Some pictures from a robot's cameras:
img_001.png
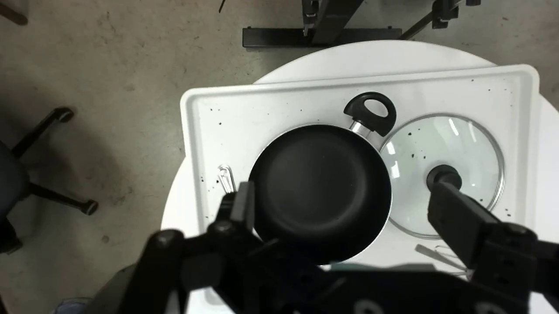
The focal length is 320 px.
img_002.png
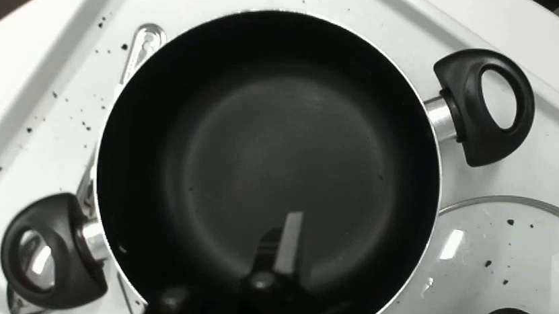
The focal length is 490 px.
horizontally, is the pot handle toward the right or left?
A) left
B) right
B
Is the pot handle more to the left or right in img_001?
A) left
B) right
B
